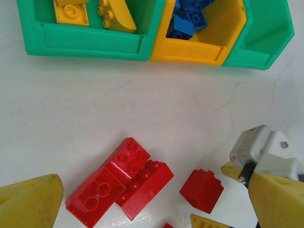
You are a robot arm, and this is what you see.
Prompt: How far in the gripper's pointing direction does the green-and-orange plastic bins at (90, 41) lie beyond the fingertips?
Response: 12.0 cm

Prompt: Is the green-and-orange plastic bins at (90, 41) right of the gripper or left of it?
Response: left

Prompt: In the eye-in-hand camera, how far vertically is the green-and-orange plastic bins at (90, 41) from the gripper's approach line?
Response: 5.7 cm up

